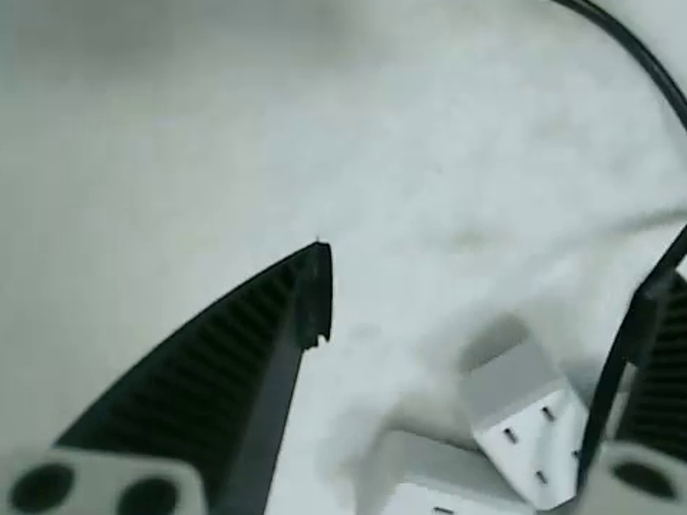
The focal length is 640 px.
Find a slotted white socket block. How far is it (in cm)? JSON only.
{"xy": [420, 482], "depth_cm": 18.6}
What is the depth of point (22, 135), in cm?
15.7
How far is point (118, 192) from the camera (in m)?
0.164
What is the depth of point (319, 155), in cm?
16.8
